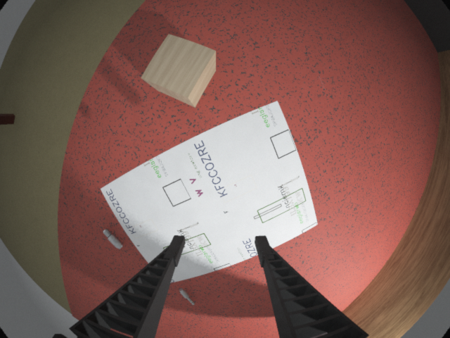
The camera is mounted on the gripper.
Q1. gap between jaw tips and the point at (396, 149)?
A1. Around 40.8 cm to the point at (396, 149).

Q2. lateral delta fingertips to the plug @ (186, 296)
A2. Probably 6.8 cm left.

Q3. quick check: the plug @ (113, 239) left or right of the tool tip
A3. Going by the photo, left.

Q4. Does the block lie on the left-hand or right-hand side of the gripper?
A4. The answer is left.

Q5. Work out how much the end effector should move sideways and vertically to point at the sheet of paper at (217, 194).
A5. 0.5 cm left and 1.3 cm up in the tool frame.

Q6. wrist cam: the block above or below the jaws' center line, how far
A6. Should be 16.0 cm up.

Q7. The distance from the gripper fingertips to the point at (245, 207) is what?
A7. Roughly 9.9 cm.

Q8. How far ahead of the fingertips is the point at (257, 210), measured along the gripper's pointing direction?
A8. Roughly 9.3 cm.

